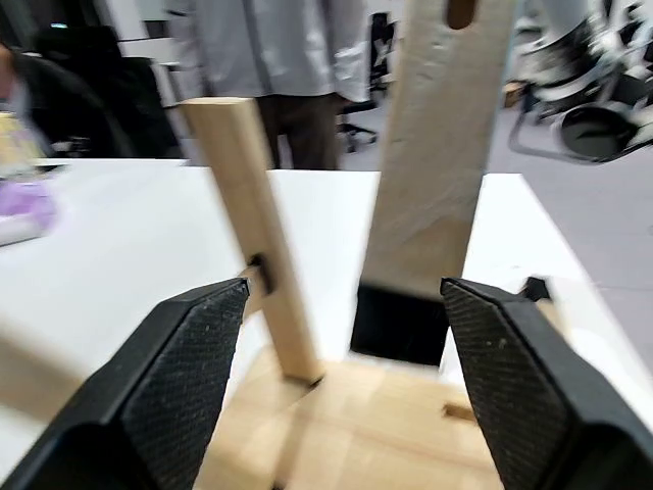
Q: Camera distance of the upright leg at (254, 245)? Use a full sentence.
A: The upright leg at (254, 245) lies at roughly 19cm from the camera.
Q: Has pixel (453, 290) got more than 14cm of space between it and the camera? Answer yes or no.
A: No
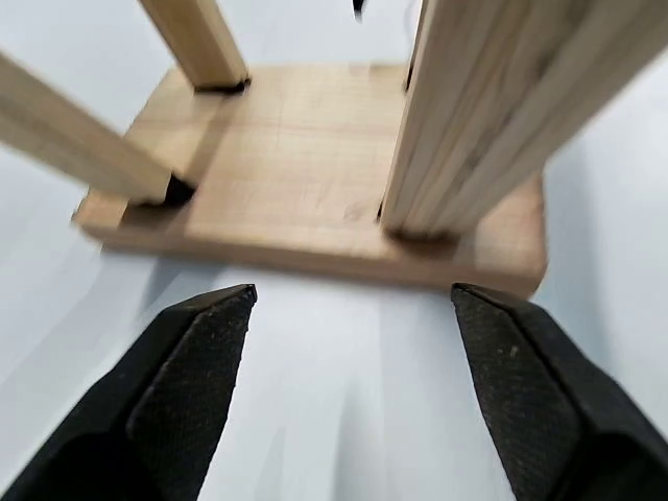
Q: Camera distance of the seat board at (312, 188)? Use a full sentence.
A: The seat board at (312, 188) lies at roughly 17cm from the camera.
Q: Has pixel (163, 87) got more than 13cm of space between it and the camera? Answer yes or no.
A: Yes
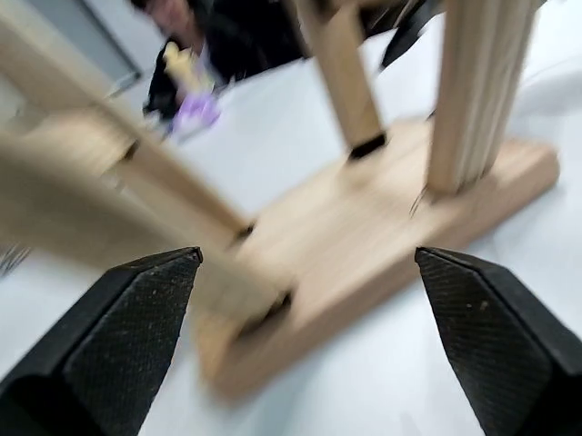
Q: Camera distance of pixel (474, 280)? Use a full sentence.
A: Pixel (474, 280) lies at roughly 7cm from the camera.
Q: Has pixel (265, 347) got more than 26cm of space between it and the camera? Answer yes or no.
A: No
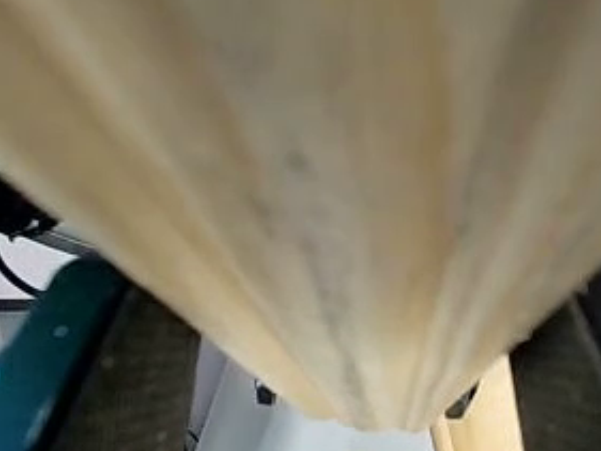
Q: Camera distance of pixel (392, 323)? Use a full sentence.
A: Pixel (392, 323) lies at roughly 7cm from the camera.
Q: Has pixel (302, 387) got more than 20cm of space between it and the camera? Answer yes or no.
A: No
